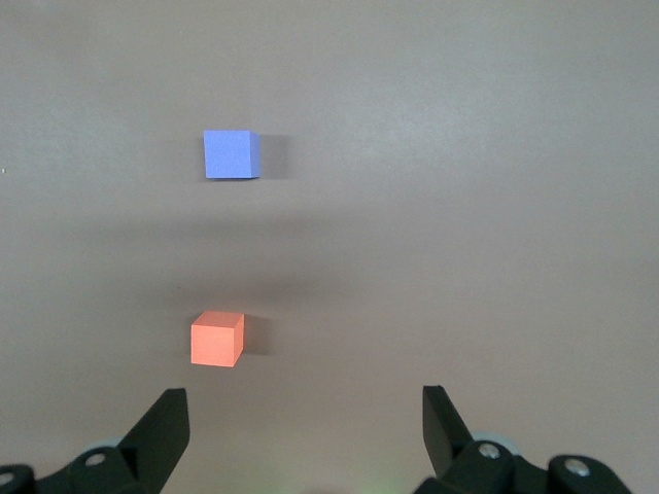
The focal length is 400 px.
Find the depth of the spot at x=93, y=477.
Maybe 9.6cm.
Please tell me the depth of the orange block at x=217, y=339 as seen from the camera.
It's 56.4cm away.
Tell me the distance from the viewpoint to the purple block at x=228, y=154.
I'd estimate 50.9cm.
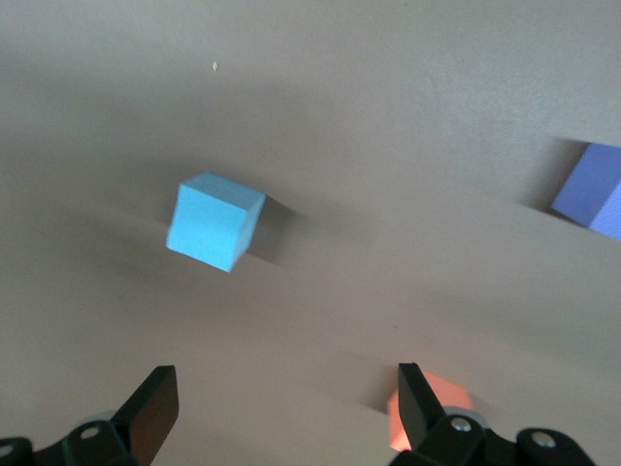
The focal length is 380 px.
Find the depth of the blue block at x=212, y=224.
Maybe 30.9cm.
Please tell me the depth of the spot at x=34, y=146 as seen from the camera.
It's 37.4cm away.
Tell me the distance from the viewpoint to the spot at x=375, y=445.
I'd estimate 44.8cm.
